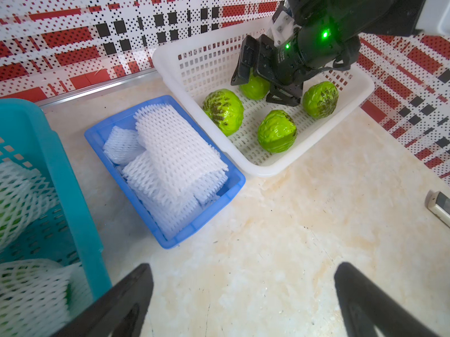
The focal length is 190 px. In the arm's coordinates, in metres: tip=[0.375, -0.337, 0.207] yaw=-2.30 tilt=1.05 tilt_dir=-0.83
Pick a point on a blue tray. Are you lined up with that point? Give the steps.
Blue tray: at (174, 239)
Spot straight below the gripper: (218, 288)
Error right in the image ≈ -0.056 m
Error up in the image ≈ 0.042 m
Image right, in the arm's axes = (cos(yaw), sin(yaw)) = (cos(-2.30), sin(-2.30)) = (-0.666, -0.746)
Image up, in the arm's axes = (-sin(yaw), cos(yaw)) = (0.746, -0.666)
Move = error right * image right + error up * image up = -0.056 * (-0.666, -0.746) + 0.042 * (0.746, -0.666) = (0.069, 0.014) m
Goal = tip + move = (0.375, -0.337) + (0.069, 0.014) = (0.444, -0.323) m
Length of the move = sqrt(0.069^2 + 0.014^2) = 0.070 m
Lined up (within 0.02 m)? 0.070 >= 0.02, so no
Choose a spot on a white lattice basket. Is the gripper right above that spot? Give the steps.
White lattice basket: at (260, 168)
Spot straight below the gripper: (218, 288)
Error right in the image ≈ 0.035 m
Error up in the image ≈ 0.112 m
Image right, in the arm's axes = (cos(yaw), sin(yaw)) = (cos(-2.30), sin(-2.30)) = (-0.666, -0.746)
Image up, in the arm's axes = (-sin(yaw), cos(yaw)) = (0.746, -0.666)
Move = error right * image right + error up * image up = 0.035 * (-0.666, -0.746) + 0.112 * (0.746, -0.666) = (0.060, -0.101) m
Goal = tip + move = (0.375, -0.337) + (0.060, -0.101) = (0.435, -0.438) m
Length of the move = sqrt(0.060^2 + (-0.101)^2) = 0.117 m
Lined up (within 0.02 m)? 0.117 >= 0.02, so no
